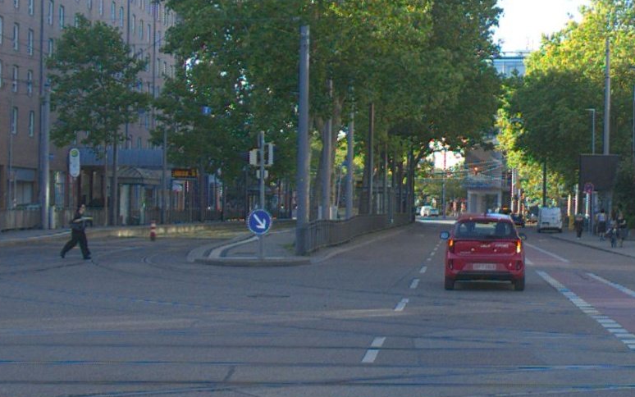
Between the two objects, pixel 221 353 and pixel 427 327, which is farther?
pixel 427 327

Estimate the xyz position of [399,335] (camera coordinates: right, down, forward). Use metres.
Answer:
(1.04, 1.69, 17.02)

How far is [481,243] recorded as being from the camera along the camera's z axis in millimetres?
25301

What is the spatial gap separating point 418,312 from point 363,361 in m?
6.58

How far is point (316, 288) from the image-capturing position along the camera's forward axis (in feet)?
86.2

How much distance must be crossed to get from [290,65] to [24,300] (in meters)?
22.8

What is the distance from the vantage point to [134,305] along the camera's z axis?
21375mm

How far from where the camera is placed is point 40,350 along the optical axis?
14728mm

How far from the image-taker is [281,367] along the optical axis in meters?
13.3

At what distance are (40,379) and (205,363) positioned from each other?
5.71ft

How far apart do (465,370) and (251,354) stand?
8.24 ft

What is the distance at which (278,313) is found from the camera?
19.9 m

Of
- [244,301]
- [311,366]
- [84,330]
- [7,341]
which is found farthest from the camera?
[244,301]

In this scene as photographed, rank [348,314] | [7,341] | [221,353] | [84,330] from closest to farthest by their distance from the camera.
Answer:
[221,353] → [7,341] → [84,330] → [348,314]

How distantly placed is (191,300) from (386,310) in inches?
140

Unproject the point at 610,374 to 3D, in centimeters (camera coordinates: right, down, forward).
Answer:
(290, 167, 1290)

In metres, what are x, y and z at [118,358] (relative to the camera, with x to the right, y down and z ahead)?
(-2.04, 1.57, 14.06)

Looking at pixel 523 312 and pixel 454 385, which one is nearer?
pixel 454 385

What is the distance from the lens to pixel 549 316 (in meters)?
19.9

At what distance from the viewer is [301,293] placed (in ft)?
82.6

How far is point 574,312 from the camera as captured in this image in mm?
20496

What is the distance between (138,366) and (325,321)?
213 inches

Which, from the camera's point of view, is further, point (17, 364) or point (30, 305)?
point (30, 305)
